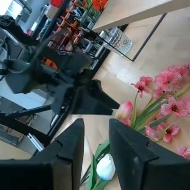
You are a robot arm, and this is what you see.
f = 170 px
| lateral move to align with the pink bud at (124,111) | right: 9 cm |
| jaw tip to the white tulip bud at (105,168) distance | 22 cm |
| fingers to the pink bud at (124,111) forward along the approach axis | 24 cm |
